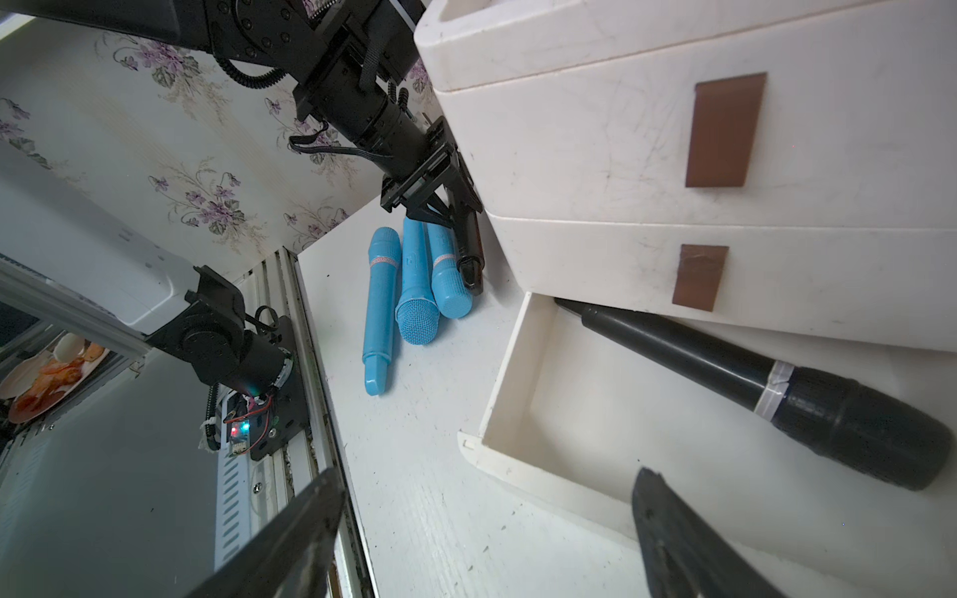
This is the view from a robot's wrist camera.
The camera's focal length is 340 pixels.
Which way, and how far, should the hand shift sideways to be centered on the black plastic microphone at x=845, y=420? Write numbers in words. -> Right eight inches
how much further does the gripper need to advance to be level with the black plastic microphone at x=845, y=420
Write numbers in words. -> Three inches
